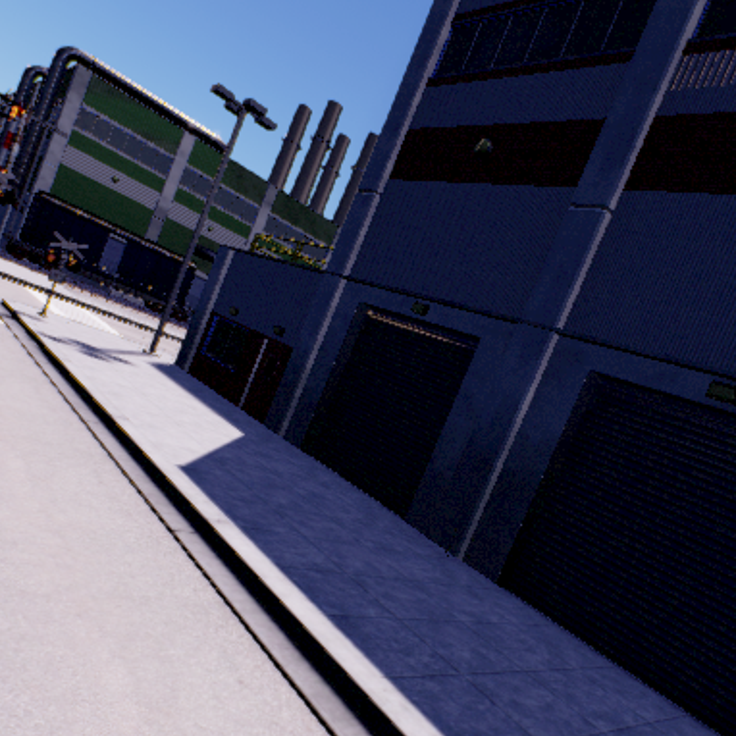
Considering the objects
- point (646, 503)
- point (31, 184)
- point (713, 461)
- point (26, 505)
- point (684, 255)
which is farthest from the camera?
point (31, 184)

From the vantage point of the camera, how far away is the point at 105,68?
179ft

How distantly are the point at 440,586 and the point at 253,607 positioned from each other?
3670 millimetres

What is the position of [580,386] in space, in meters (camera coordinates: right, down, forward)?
(4.02, 0.36, 11.17)

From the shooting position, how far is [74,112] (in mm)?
53249

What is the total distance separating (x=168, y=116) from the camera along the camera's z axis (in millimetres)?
57635

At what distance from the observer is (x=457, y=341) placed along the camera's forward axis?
14679 millimetres

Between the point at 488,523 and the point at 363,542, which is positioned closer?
the point at 363,542

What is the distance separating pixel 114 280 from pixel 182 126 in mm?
17725

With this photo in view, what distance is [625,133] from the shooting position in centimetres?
1213

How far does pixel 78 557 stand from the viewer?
22.5 ft

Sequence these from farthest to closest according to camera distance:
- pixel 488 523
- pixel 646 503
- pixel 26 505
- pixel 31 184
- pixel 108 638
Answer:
pixel 31 184
pixel 488 523
pixel 646 503
pixel 26 505
pixel 108 638

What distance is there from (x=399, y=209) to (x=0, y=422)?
1090cm

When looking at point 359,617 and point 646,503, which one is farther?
point 646,503

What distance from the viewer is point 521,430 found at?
11.9 m

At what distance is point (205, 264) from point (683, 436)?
55.5m

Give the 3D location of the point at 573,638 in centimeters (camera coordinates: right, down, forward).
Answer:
(339, 447, 928)

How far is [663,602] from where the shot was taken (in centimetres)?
891

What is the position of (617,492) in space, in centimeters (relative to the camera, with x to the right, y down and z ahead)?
(443, 220, 1020)

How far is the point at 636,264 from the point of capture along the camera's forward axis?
36.5 feet

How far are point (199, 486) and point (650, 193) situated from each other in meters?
9.56

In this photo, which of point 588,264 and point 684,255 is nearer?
point 684,255

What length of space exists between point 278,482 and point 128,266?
47082 mm
